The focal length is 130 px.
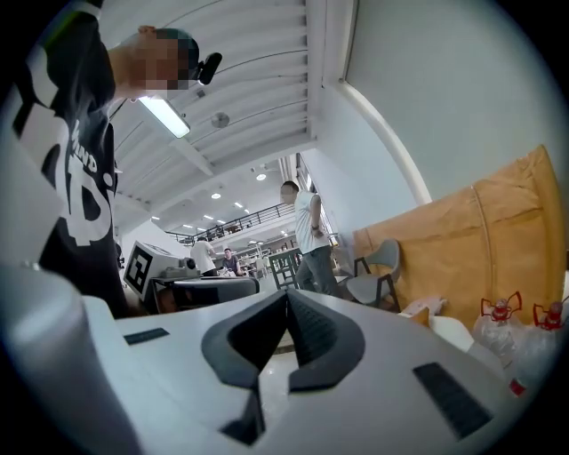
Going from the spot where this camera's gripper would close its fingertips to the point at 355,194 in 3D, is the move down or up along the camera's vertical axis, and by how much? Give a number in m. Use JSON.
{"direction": "up", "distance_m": 0.445}

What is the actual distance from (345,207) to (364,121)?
4.253 ft

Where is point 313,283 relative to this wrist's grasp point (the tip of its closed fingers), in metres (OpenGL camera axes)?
(0.352, -0.646, -1.395)

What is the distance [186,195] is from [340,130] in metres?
2.827

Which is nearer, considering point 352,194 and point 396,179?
point 396,179

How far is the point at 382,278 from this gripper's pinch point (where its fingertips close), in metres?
1.136

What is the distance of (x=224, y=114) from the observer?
1.094m

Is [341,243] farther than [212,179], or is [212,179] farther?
[341,243]

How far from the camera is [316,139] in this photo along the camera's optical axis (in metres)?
2.036

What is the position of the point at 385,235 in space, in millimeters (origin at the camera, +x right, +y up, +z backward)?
(1007, -112, -1145)

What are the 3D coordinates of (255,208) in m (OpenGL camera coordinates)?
(-0.946, 0.537, -4.279)

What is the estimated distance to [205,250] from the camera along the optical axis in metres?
2.481

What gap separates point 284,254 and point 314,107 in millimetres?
2406

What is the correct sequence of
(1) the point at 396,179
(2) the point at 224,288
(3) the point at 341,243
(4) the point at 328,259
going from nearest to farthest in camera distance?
(2) the point at 224,288 → (1) the point at 396,179 → (4) the point at 328,259 → (3) the point at 341,243

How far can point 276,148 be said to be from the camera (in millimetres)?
2059

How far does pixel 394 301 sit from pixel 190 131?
2.958 m

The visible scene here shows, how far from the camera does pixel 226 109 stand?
1276 millimetres

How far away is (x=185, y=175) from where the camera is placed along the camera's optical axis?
208.7 cm

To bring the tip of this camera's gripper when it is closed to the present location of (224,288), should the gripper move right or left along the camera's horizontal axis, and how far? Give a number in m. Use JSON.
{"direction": "left", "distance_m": 0.065}

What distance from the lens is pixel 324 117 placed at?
149.7cm

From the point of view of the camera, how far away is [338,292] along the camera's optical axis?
1197 millimetres

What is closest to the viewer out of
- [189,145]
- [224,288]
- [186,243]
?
[224,288]

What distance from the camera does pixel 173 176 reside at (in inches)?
76.77

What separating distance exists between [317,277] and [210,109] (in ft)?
7.447

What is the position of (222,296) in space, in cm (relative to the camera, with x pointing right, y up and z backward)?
(-7.4, -8.6, -14.1)

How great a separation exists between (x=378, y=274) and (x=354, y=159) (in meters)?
1.371
